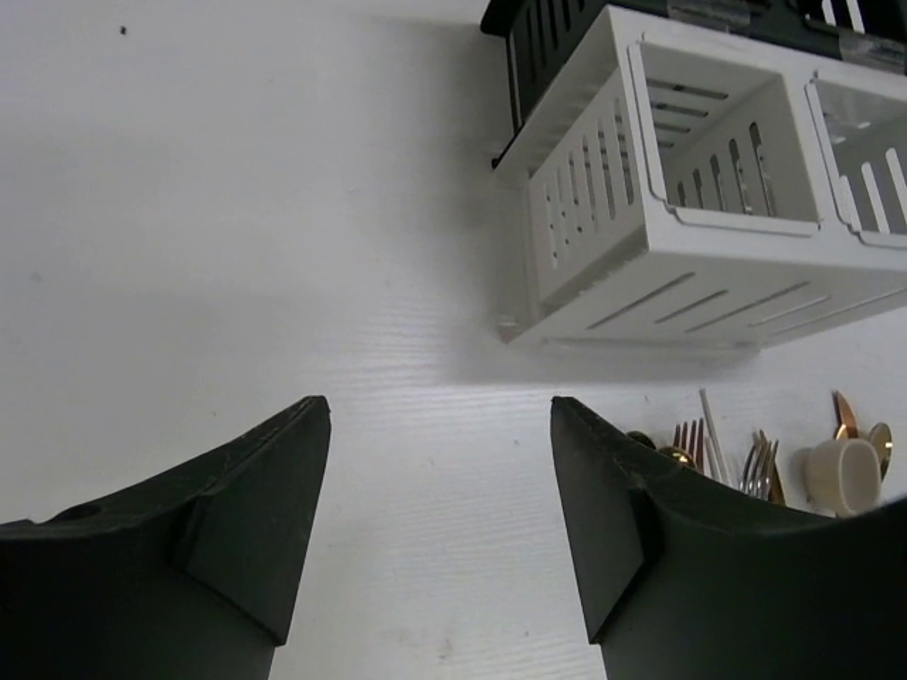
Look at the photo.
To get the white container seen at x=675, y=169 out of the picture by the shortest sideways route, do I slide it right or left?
right
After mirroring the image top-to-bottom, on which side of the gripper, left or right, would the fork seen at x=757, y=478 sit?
right
